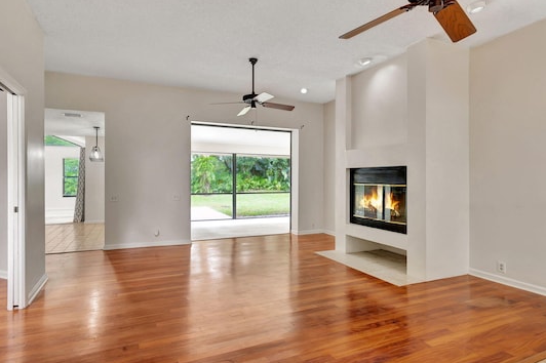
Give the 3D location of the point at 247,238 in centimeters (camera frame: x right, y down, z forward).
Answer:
(-53, 117, 650)

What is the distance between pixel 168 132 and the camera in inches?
227

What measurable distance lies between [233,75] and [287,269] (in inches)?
125

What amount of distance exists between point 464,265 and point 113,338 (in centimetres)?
412

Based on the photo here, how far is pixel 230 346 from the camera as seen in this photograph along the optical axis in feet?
7.79

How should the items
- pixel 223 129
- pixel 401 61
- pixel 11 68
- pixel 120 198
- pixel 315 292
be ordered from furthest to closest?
1. pixel 223 129
2. pixel 120 198
3. pixel 401 61
4. pixel 315 292
5. pixel 11 68

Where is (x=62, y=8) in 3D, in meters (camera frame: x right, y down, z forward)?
(-2.11, -1.73, 3.01)

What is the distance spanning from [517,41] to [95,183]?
979 cm

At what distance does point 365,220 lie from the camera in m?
4.94

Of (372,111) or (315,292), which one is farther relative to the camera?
(372,111)

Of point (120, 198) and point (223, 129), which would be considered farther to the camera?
point (223, 129)

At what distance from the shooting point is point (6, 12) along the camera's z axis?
2.45m

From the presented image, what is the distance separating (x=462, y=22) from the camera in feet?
7.71

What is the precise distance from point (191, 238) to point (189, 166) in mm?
1502

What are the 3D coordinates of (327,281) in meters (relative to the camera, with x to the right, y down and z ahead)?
(0.66, 1.22, 3.88)

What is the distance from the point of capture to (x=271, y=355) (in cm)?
226

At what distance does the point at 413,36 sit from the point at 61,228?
850cm

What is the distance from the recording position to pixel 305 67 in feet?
15.7

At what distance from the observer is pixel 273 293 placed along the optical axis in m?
3.46

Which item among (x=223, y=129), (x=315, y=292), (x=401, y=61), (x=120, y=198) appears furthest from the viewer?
(x=223, y=129)

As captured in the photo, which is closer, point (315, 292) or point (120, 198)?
point (315, 292)

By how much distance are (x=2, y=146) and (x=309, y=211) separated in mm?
5415

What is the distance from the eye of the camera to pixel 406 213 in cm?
414
